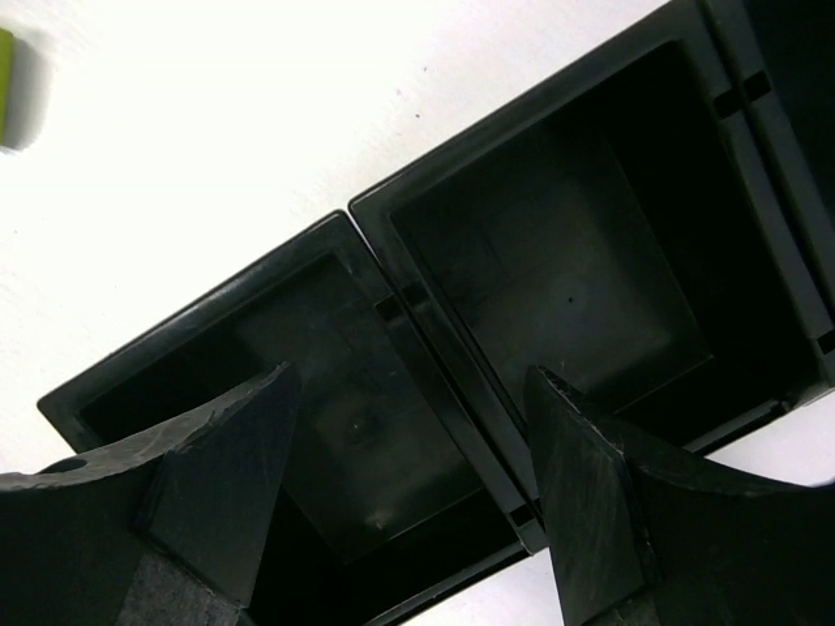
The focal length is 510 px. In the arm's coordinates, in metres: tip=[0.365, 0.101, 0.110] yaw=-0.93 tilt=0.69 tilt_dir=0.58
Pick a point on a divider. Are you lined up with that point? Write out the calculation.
Divider: at (431, 378)
Going straight down, the gripper lands at: (409, 354)
Offset right in the image: about 0.007 m
Offset up in the image: about -0.009 m
Image right, in the arm's axes = (cos(yaw), sin(yaw)) = (cos(-0.93), sin(-0.93)) = (0.598, -0.802)
Image up, in the arm's axes = (-sin(yaw), cos(yaw)) = (0.802, 0.598)
Move = offset right * image right + offset up * image up = 0.007 * (0.598, -0.802) + (-0.009) * (0.802, 0.598) = (-0.003, -0.011) m
Target = tip + move = (0.365, 0.101) + (-0.003, -0.011) = (0.362, 0.090) m
Length of the move = sqrt((-0.003)^2 + (-0.011)^2) = 0.011 m
Lined up (within 0.02 m)? 0.011 < 0.02, so yes
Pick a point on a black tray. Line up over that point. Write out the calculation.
Black tray: at (197, 320)
Going straight down, the gripper lands at: (409, 354)
Offset right in the image: about -0.067 m
Offset up in the image: about 0.012 m
Image right, in the arm's axes = (cos(yaw), sin(yaw)) = (cos(-0.93), sin(-0.93)) = (0.598, -0.802)
Image up, in the arm's axes = (-sin(yaw), cos(yaw)) = (0.802, 0.598)
Move = offset right * image right + offset up * image up = -0.067 * (0.598, -0.802) + 0.012 * (0.802, 0.598) = (-0.030, 0.061) m
Target = tip + move = (0.365, 0.101) + (-0.030, 0.061) = (0.335, 0.162) m
Length of the move = sqrt((-0.030)^2 + 0.061^2) = 0.068 m
Lined up before moving (within 0.02 m)? 0.068 >= 0.02, so no
